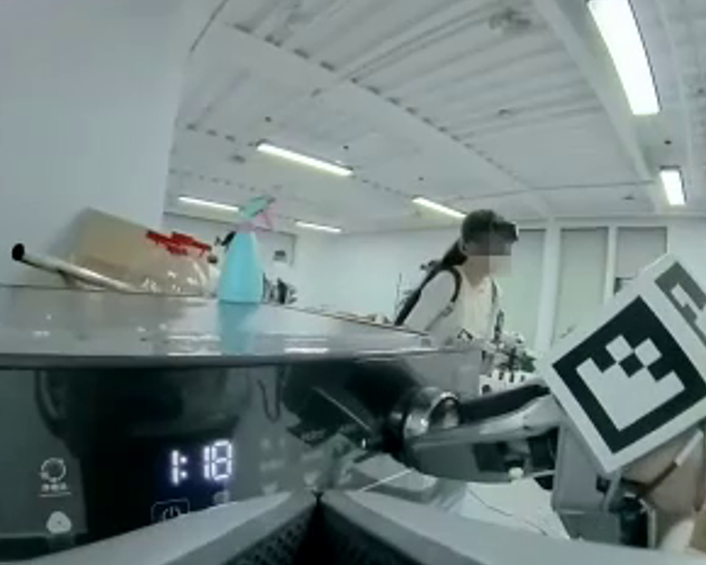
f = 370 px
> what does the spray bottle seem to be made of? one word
plastic
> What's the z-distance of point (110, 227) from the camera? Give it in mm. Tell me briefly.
1301 mm or so.
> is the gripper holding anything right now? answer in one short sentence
no, it doesn't look like it's holding anything.
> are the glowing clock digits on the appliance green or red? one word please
white
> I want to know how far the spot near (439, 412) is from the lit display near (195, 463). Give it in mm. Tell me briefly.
Approximately 178 mm.
